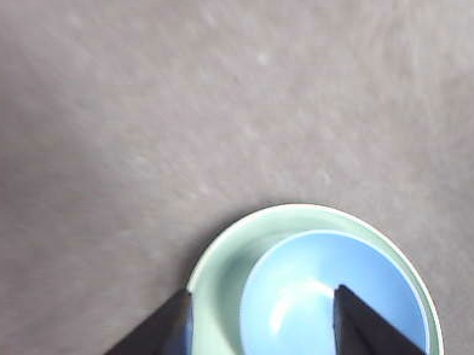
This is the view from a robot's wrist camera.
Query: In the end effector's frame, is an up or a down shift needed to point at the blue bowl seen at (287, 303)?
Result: down
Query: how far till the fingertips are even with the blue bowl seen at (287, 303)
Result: 0.258 m
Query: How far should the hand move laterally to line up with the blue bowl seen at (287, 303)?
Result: 0.016 m right
